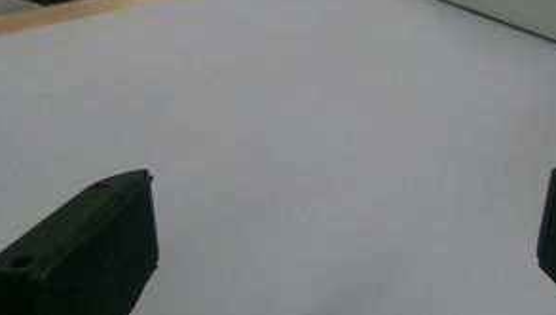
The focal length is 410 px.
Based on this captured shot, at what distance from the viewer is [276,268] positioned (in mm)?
173

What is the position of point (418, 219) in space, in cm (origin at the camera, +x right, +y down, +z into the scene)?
(6.8, 3.0, 19.4)

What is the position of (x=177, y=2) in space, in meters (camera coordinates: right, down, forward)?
(-0.093, -0.145, 0.392)

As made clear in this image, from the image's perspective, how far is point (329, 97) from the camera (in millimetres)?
275

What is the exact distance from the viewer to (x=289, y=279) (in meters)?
0.169

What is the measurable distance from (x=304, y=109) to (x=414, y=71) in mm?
101

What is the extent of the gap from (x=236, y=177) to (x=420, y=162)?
0.102 meters

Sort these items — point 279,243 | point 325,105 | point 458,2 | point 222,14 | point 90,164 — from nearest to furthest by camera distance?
point 279,243 → point 90,164 → point 325,105 → point 222,14 → point 458,2

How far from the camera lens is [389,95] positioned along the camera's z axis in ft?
0.913

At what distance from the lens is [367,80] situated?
0.292 meters

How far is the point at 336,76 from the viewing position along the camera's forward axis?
0.970 ft

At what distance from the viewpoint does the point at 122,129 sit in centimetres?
24.3

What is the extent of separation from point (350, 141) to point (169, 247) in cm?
11.7

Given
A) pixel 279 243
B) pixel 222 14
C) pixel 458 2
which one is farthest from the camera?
pixel 458 2

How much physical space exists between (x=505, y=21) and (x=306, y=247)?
0.326 meters

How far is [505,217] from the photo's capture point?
0.196m

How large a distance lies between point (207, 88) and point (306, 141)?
0.084 metres

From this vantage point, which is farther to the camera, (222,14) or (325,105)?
(222,14)

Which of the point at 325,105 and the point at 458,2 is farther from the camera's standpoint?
the point at 458,2

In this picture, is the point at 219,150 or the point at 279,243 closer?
the point at 279,243

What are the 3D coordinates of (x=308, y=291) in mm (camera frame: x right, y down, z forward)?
(12, 54, 165)

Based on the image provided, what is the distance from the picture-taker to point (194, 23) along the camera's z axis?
0.357 metres

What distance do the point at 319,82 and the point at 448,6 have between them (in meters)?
0.212
